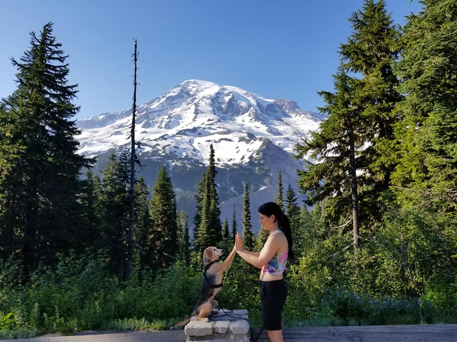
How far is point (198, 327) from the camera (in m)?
3.391
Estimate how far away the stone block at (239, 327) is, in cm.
337.3
